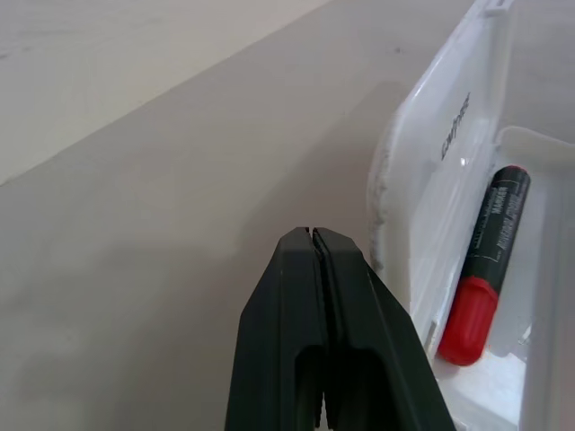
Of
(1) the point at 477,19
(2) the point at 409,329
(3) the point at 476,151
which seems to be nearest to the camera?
(2) the point at 409,329

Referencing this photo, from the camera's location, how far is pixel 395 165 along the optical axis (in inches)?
2.81

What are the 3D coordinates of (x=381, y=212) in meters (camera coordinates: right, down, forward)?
(0.019, -0.001, 0.072)

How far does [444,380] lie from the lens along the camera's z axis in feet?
0.429

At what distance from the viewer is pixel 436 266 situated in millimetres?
129

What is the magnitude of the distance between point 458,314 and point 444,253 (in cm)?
2.4

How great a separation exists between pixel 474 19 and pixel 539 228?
0.118 meters

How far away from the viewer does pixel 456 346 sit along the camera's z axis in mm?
126

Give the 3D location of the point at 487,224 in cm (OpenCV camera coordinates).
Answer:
(9.2, 0.3, 16.1)

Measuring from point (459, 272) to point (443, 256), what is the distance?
0.77 inches

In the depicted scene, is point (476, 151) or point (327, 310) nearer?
point (327, 310)

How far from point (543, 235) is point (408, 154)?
0.152 meters

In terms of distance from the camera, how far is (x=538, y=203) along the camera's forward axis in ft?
0.629

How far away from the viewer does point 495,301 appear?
13.8 cm

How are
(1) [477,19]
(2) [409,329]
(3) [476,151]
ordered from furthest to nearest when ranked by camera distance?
(3) [476,151] > (1) [477,19] > (2) [409,329]

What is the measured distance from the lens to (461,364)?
12.8 centimetres

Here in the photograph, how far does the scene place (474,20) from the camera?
0.400 ft

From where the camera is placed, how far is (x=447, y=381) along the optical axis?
0.131 metres

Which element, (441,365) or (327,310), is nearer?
(327,310)

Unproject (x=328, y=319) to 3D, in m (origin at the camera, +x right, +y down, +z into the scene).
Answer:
(0.007, 0.018, 0.063)

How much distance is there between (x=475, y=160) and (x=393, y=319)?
0.420 ft

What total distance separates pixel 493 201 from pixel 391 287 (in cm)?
12.4

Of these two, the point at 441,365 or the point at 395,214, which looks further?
the point at 441,365
